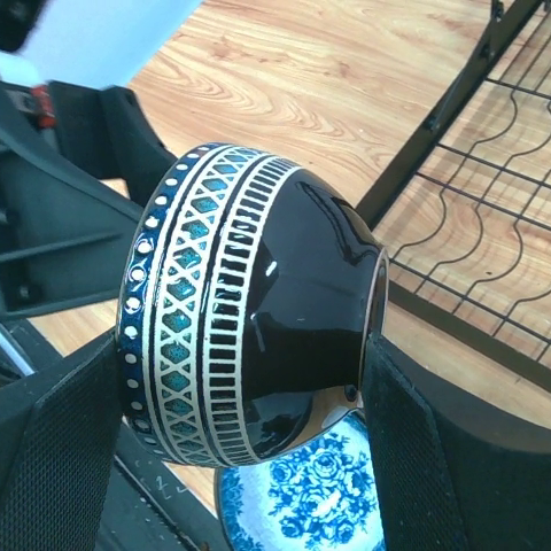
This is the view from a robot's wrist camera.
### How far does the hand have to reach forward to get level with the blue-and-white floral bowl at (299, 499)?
2.3 cm

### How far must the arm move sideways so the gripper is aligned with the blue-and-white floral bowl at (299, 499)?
right: 3.0 cm

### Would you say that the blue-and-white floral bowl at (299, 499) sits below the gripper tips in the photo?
yes

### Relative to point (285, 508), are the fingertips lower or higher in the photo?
higher

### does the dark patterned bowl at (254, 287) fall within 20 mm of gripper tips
no

